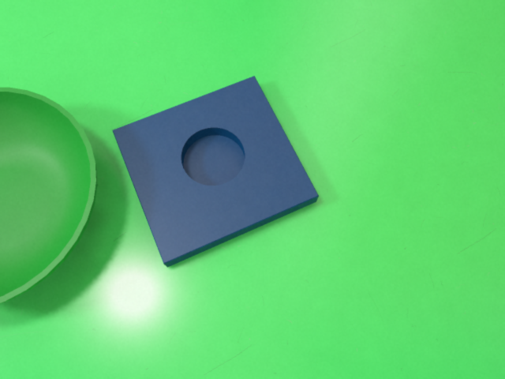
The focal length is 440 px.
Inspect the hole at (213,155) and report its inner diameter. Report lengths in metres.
0.04
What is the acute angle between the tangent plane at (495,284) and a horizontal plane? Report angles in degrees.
0
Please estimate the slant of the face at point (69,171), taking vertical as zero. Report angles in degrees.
57
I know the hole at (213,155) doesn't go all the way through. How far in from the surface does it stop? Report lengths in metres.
0.01
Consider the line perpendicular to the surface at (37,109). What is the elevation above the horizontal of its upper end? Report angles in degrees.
26
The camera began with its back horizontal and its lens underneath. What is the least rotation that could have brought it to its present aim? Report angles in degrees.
20
